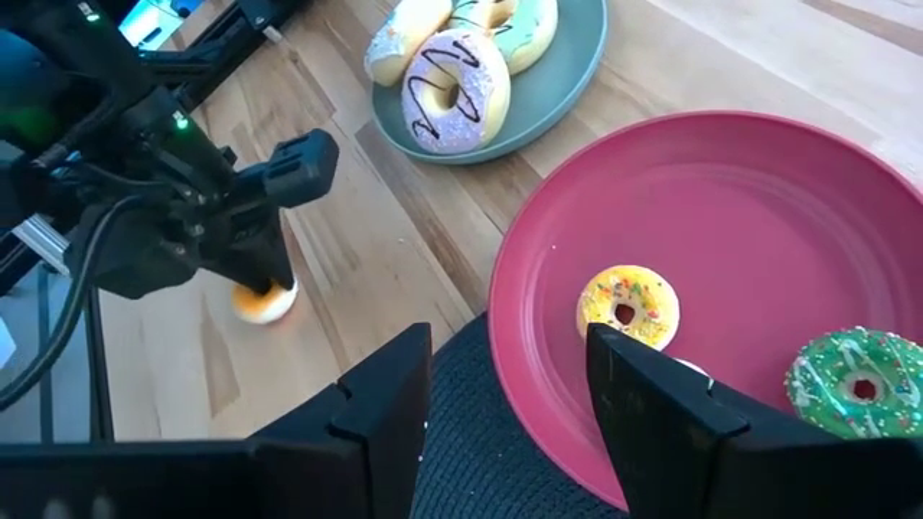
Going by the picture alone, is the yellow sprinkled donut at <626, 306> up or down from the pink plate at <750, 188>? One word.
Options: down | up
down
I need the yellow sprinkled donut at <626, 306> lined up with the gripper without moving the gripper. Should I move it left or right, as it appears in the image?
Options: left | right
left
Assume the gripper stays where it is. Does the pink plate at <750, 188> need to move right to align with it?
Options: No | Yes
No
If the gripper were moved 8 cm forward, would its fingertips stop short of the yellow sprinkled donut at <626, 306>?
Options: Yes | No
Yes
